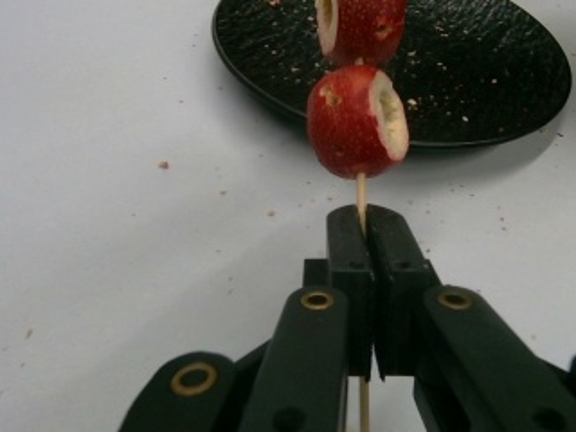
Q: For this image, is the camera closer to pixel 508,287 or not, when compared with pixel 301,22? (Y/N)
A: Y
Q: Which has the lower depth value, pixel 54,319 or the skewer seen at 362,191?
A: the skewer seen at 362,191
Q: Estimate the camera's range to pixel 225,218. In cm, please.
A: 16.6 cm
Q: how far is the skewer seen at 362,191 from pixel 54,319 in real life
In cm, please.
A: 11.3 cm
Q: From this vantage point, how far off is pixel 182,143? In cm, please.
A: 19.3 cm
